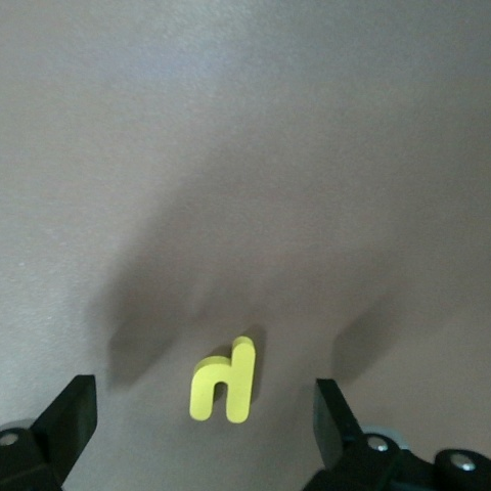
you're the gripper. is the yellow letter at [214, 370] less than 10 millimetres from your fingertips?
No.
